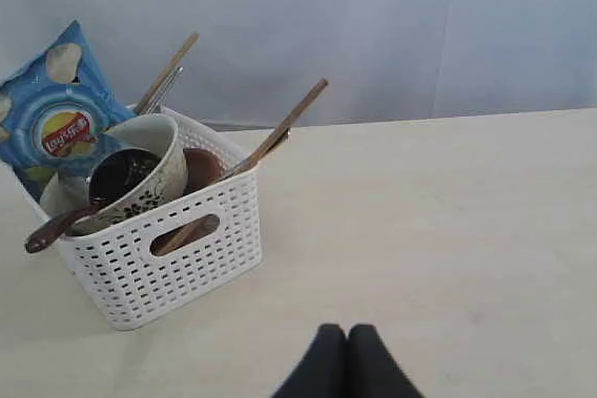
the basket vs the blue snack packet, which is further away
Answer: The blue snack packet
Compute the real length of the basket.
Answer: 5.2 in
